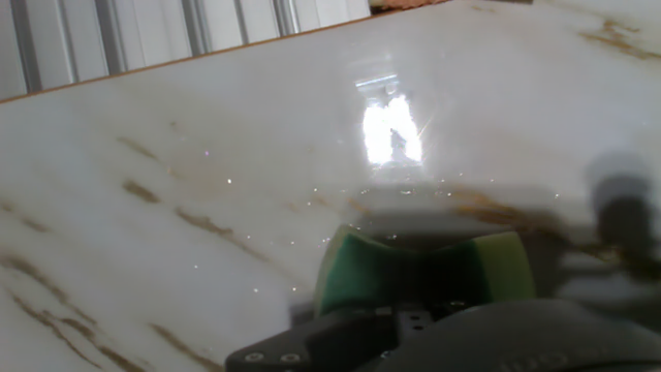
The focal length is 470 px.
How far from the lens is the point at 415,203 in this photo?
0.222m

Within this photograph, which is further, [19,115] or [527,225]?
[19,115]

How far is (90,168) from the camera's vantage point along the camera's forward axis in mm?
237

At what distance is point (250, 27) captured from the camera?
0.756ft

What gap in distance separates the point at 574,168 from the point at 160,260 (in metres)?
0.203

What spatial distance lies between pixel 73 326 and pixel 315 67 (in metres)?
0.178

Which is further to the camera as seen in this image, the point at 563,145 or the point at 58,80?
the point at 58,80

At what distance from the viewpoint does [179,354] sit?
0.233 meters

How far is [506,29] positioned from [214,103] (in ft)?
0.470

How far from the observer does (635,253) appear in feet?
0.698

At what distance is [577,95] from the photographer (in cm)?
21.4

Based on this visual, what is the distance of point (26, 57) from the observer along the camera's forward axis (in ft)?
0.794

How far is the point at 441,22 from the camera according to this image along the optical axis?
0.220m

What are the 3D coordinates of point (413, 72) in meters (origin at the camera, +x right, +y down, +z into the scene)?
(0.036, -0.055, 0.221)

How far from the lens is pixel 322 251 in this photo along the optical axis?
0.743 feet

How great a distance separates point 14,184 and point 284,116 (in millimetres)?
145

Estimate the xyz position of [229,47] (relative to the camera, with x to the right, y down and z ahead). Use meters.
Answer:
(-0.053, -0.070, 0.232)

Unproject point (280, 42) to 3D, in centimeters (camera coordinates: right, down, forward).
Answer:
(-2.8, -7.1, 22.8)

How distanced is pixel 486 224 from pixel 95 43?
0.214m

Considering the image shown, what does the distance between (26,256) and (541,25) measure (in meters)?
0.277
